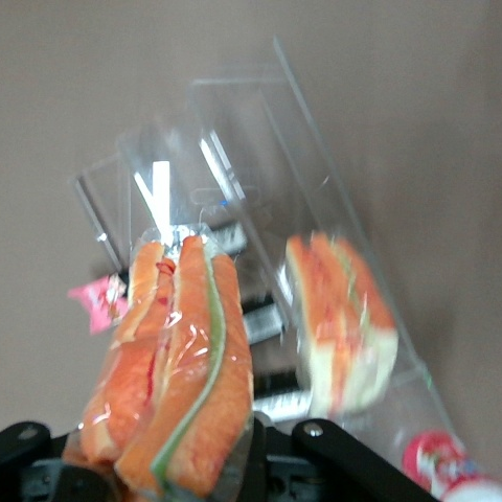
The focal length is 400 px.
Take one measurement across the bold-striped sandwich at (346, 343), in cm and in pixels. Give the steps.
Real size ~ 12.7 cm
Endpoints: (335, 238), (354, 410)
Apparent size = sqrt((354 - 335)**2 + (410 - 238)**2) = 173 px
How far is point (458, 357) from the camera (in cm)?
47.7
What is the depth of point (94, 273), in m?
0.49
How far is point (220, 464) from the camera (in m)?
0.09
